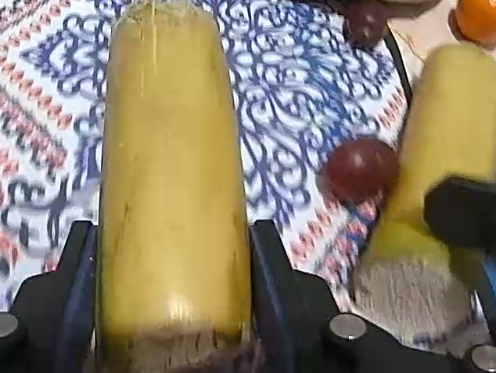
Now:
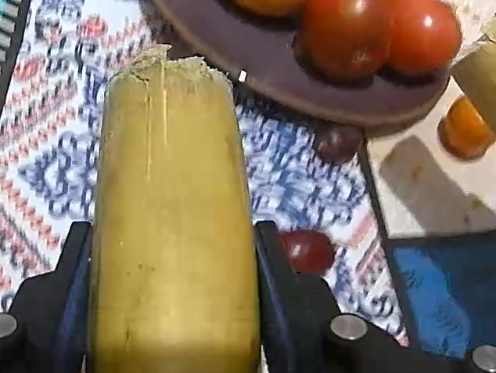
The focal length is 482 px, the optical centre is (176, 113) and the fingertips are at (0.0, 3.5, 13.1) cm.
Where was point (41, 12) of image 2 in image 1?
out of view
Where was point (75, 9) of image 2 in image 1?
out of view
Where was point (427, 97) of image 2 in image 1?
out of view
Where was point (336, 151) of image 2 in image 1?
[359, 25]
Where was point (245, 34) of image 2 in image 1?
out of view
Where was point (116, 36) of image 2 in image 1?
out of view
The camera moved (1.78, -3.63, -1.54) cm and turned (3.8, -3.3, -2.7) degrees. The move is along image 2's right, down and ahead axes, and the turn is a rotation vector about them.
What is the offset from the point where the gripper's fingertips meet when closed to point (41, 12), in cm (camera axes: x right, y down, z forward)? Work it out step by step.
Same point in image 1: out of view, so can't triangulate
Estimated depth ≈ 23.3 cm
Right of the camera ≈ -6.9 cm
Down from the camera ≈ -5.1 cm
Offset = (right, down, depth) - fingertips = (-6.9, -5.1, 23.3) - (0.0, 3.5, 13.1) = (-6.9, -8.6, 10.2) cm
If I closed now, would that point be between the fingertips? no
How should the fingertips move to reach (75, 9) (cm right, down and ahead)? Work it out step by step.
Same point in image 1: out of view, so can't triangulate
Estimated depth ≈ 23.7 cm
Right of the camera ≈ -5.1 cm
Down from the camera ≈ -5.3 cm
Offset = (right, down, depth) - fingertips = (-5.1, -5.3, 23.7) - (0.0, 3.5, 13.1) = (-5.1, -8.8, 10.6) cm
If I closed now, would that point be between the fingertips? no
